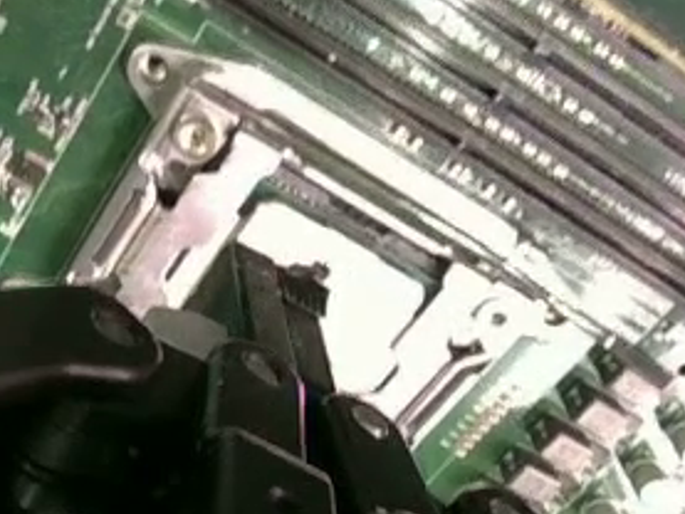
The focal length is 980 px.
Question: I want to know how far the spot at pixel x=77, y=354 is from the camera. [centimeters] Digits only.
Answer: 10.0

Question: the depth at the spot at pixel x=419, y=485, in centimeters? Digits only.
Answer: 11.8

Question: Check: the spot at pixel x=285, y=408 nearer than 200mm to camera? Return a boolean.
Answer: True

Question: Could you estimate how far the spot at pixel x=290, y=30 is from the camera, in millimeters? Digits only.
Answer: 174

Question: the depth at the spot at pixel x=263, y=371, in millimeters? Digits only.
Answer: 125

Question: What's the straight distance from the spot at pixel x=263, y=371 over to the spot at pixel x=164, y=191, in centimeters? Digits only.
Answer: 6.9

